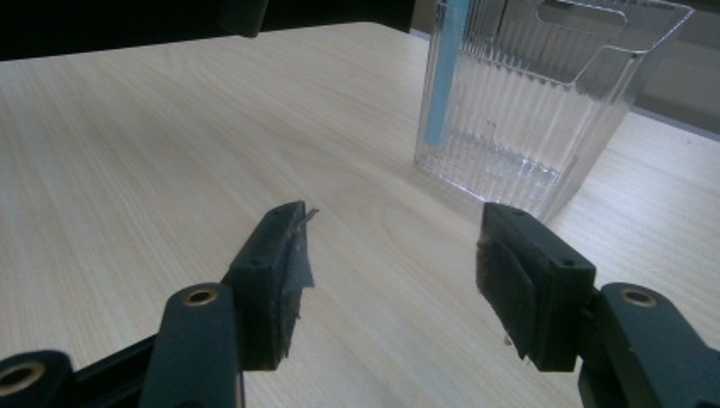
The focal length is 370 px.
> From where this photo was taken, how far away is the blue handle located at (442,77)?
The distance from the camera to the blue handle located at (442,77) is 21.8 cm.
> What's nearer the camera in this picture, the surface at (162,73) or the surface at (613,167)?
Comparing the surface at (162,73) and the surface at (613,167), the smaller distance from the camera belongs to the surface at (613,167).
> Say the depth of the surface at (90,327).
In camera coordinates, the surface at (90,327) has a depth of 14.9 cm.
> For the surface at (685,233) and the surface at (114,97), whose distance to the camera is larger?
Depth comparison of the surface at (685,233) and the surface at (114,97): the farther is the surface at (114,97).
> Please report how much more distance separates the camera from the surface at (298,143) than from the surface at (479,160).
The surface at (298,143) sits deeper in the scene than the surface at (479,160), by 5.1 cm.
